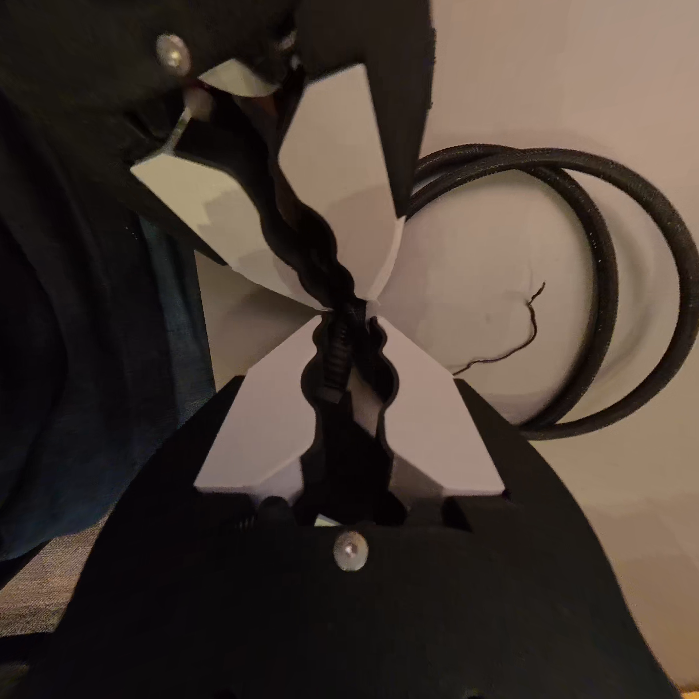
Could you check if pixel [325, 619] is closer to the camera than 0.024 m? no
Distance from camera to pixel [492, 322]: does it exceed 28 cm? no
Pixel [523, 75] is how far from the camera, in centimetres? 13.9 cm.
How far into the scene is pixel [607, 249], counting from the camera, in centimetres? Somewhere near 14.2 cm.
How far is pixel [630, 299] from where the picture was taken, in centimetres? It's roughly 15.2 cm from the lens.
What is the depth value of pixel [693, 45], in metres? Its depth is about 0.137 m.
